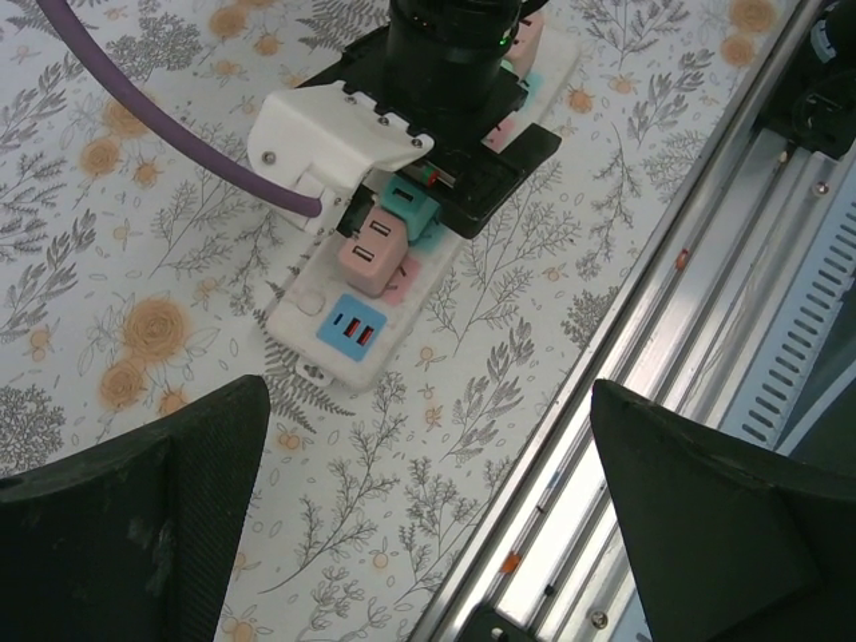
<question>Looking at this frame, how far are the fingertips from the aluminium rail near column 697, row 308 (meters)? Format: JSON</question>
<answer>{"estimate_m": 0.300}</answer>
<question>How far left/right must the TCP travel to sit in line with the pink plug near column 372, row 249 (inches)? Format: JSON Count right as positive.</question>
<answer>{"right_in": -1.2}</answer>
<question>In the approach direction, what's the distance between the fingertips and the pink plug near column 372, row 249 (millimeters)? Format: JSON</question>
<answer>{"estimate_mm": 142}</answer>
